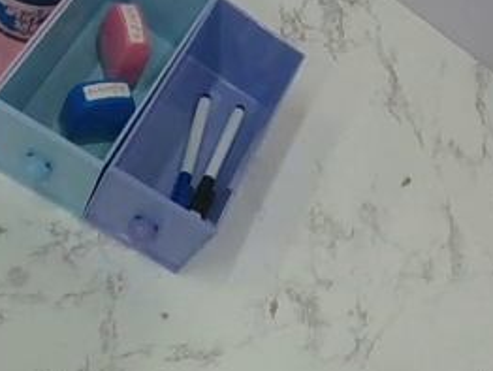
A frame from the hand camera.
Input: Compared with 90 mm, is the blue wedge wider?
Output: no
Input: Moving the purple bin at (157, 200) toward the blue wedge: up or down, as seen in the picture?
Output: up
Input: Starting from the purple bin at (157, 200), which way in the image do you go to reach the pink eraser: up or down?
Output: up
